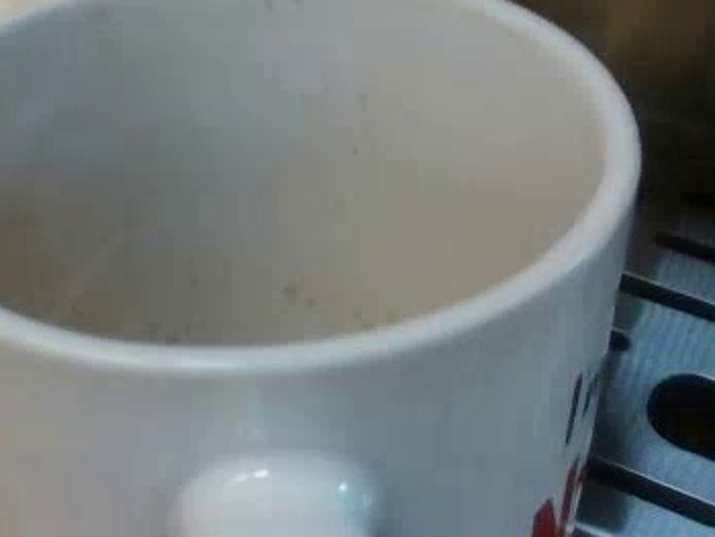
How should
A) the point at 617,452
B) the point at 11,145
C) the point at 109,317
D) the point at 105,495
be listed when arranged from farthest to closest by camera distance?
the point at 617,452, the point at 109,317, the point at 11,145, the point at 105,495

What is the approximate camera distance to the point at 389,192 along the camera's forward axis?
173mm

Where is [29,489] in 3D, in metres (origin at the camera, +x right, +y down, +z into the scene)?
(-0.032, 0.021, 0.117)

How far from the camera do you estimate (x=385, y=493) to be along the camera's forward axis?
4.50 inches

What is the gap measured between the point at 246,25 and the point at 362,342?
0.071m

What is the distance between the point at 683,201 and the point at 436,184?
140 millimetres

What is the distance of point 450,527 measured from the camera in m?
0.123

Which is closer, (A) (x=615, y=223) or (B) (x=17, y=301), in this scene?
(A) (x=615, y=223)

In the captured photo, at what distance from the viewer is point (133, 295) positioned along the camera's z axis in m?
0.178

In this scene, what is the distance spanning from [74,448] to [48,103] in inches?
2.37

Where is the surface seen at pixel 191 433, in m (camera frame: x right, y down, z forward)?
(-0.014, 0.014, 0.107)

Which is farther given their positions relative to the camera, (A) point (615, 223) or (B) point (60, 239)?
(B) point (60, 239)

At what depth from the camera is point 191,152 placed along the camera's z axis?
0.561 ft

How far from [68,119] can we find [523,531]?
0.252 ft

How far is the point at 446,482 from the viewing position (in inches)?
4.67

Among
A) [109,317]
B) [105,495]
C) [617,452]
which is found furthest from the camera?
[617,452]

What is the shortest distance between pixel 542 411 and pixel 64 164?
7.3 cm

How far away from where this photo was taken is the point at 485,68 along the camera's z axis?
0.156 meters

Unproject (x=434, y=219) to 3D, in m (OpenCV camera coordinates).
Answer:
(0.010, -0.007, 0.170)

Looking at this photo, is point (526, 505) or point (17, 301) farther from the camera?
point (17, 301)

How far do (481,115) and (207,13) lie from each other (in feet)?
0.123

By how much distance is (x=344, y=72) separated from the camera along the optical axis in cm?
16.7

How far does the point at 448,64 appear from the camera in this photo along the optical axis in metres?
0.160
